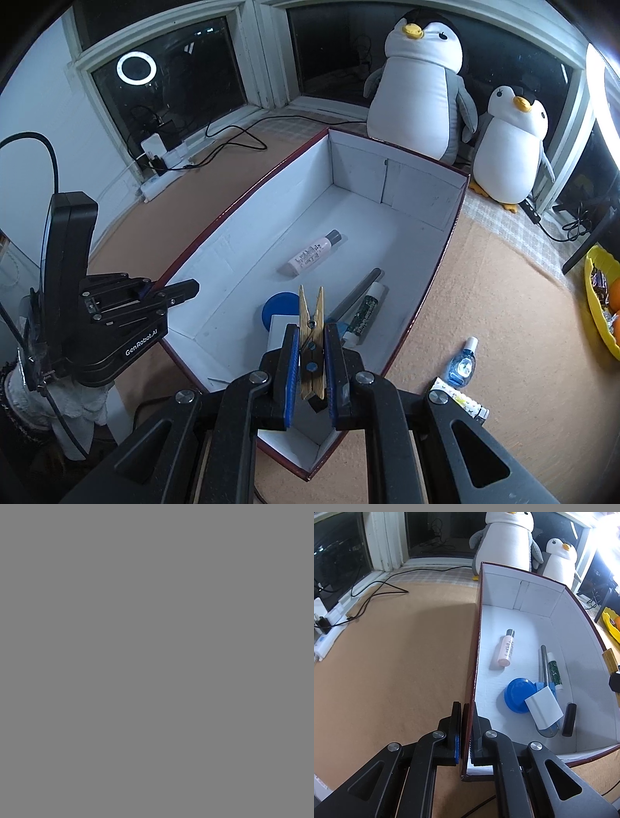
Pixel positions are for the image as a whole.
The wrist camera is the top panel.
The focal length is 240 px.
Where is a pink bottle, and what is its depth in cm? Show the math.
Position in the image: (312, 253)
Opposite edges: (290, 269), (340, 234)
Size in pixels = √((340 − 290)² + (269 − 234)²) = 61 px
Actual size ≈ 7.4 cm
Distance from the camera = focal length × actual size ÷ size in pixels = 240 × 7.4 ÷ 61 = 29.1 cm
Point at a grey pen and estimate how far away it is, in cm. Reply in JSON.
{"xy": [354, 291], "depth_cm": 26.2}
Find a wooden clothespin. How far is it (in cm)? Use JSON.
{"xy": [311, 341], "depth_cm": 11.1}
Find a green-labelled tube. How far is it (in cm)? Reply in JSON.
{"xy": [366, 309], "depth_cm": 23.7}
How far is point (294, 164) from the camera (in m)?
0.26
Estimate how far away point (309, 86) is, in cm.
52.6
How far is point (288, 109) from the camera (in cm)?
55.7
